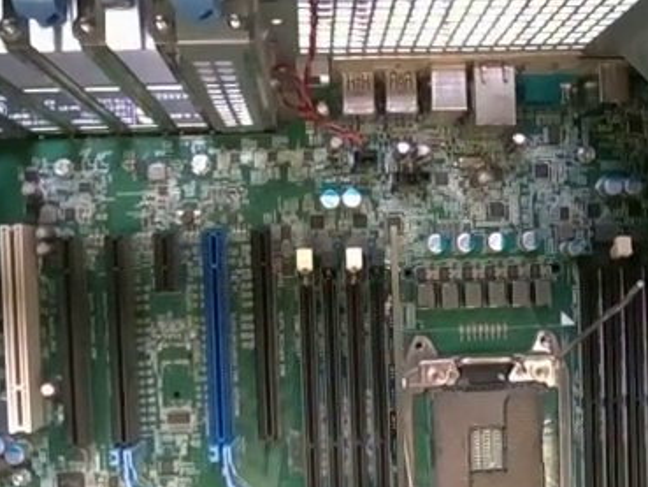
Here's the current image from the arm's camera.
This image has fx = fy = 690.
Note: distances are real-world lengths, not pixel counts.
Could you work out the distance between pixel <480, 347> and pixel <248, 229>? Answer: 11 cm
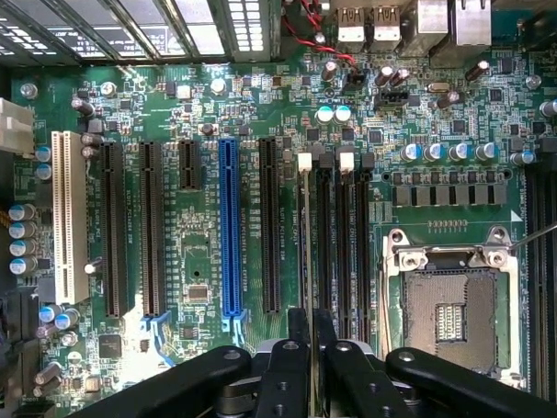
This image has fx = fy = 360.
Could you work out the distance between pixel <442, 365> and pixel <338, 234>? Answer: 10 cm
